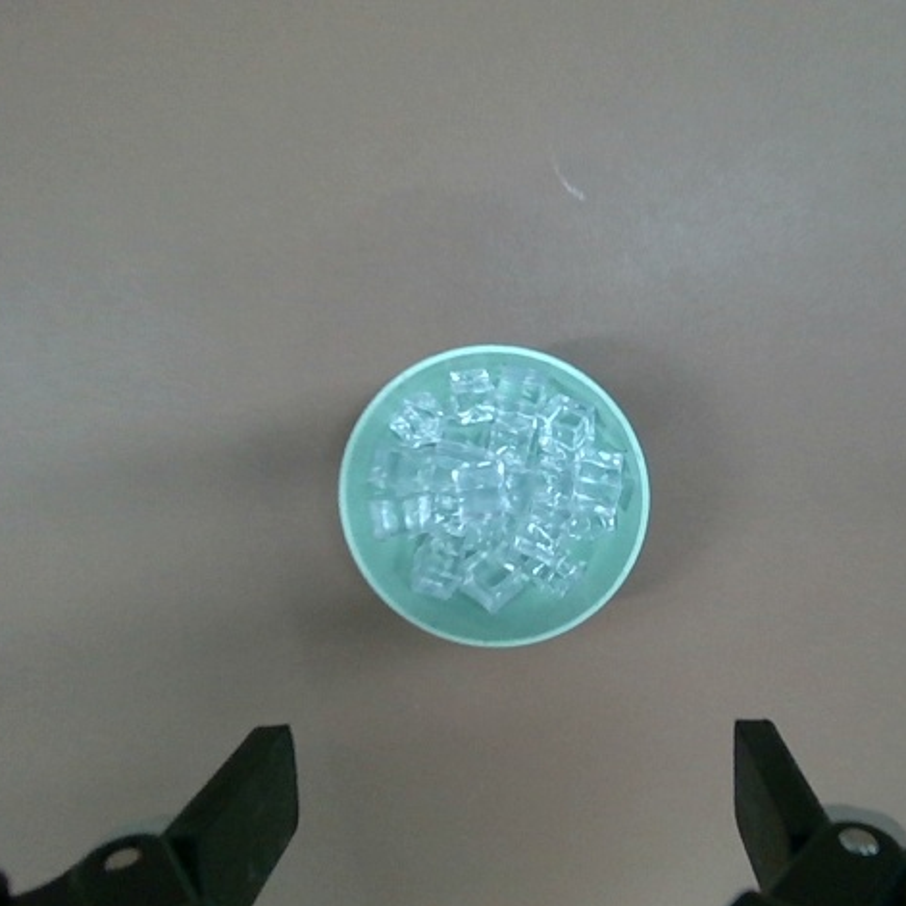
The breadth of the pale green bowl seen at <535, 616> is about 134mm.
